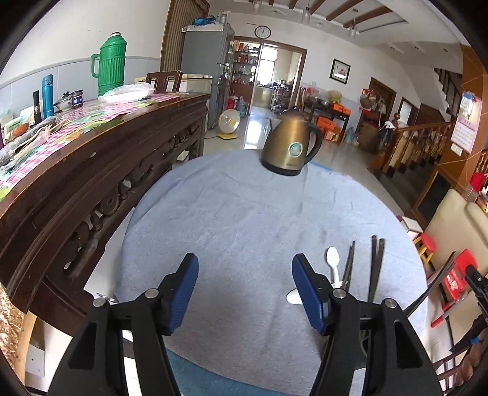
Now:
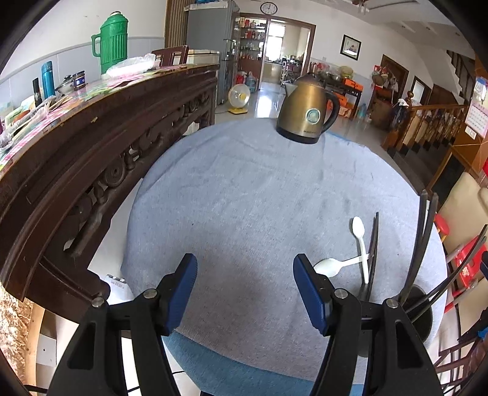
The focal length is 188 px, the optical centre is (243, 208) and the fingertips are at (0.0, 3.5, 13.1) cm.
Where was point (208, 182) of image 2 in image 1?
[194, 215]
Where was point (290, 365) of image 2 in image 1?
[265, 379]
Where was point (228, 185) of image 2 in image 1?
[212, 219]
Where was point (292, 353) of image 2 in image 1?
[267, 368]
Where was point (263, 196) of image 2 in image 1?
[243, 230]
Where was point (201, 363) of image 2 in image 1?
[186, 375]
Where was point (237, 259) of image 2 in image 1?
[218, 287]
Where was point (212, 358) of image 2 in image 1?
[195, 371]
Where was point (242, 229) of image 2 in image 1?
[223, 260]
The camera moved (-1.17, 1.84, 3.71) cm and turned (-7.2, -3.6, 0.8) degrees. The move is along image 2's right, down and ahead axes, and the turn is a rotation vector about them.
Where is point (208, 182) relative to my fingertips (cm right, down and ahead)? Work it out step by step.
Match in image 1: (194, 215)
Lens distortion: too large to triangulate
Depth ≈ 37.0 cm
Right of the camera ≈ -6.9 cm
Down from the camera ≈ -5.3 cm
From the fingertips = (right, down, depth) - fingertips = (-6.9, -5.3, 37.0) - (0.0, 3.5, 13.1) = (-6.9, -8.8, 23.9) cm
Between the fingers? no
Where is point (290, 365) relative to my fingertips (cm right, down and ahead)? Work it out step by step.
Match in image 1: (265, 379)
Lens distortion: too large to triangulate
Depth ≈ 16.1 cm
Right of the camera ≈ 5.7 cm
Down from the camera ≈ 18.9 cm
From the fingertips = (right, down, depth) - fingertips = (5.7, 18.9, 16.1) - (0.0, 3.5, 13.1) = (5.7, 15.4, 3.0) cm
Between the fingers? no
